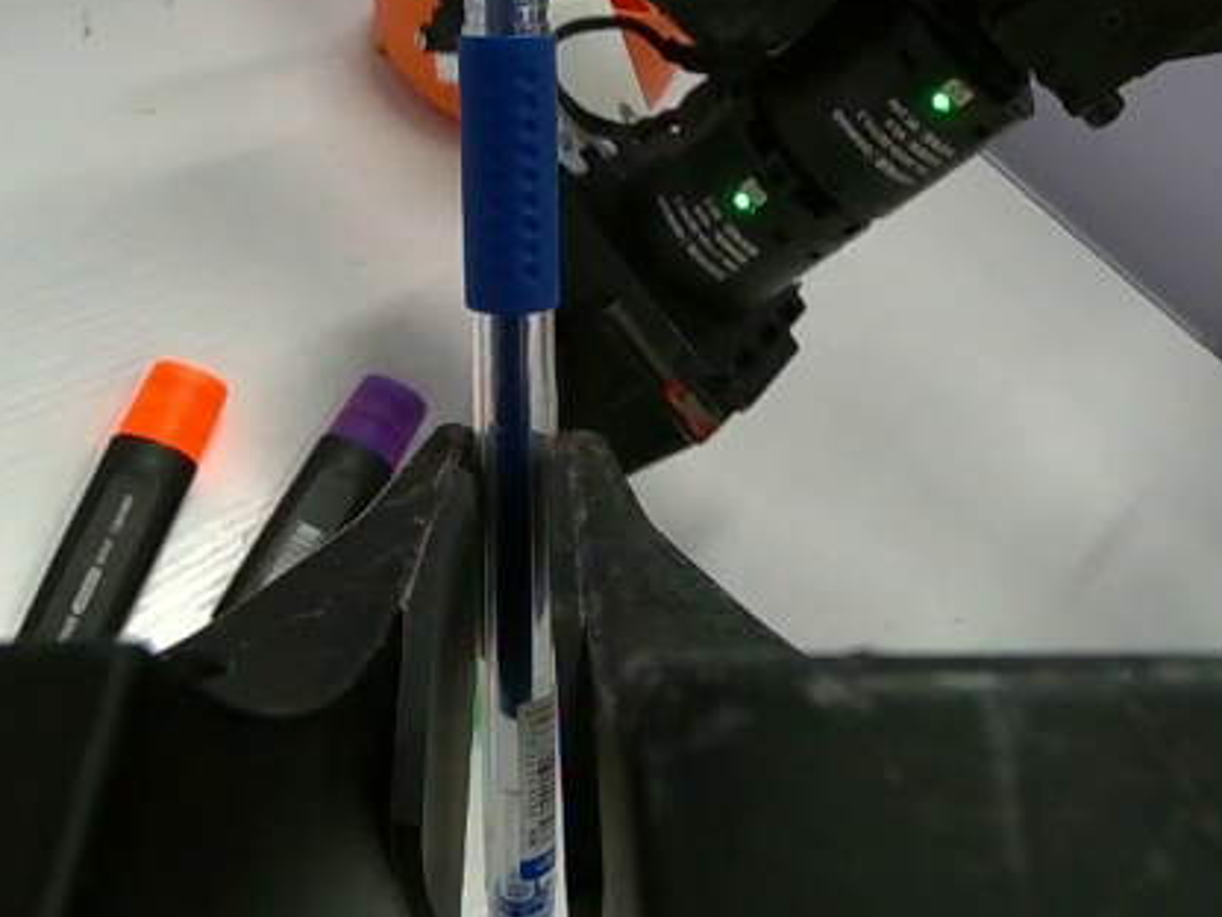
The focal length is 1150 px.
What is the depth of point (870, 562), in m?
0.450
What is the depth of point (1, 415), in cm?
35.1
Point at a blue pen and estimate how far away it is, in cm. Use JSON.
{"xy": [506, 51], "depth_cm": 12.0}
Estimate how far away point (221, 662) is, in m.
0.074
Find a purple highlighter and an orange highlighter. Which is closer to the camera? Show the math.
Purple highlighter: at (362, 448), depth ≈ 37.5 cm
Orange highlighter: at (121, 521), depth ≈ 32.8 cm
Depths: 32.8 < 37.5
Closer: orange highlighter
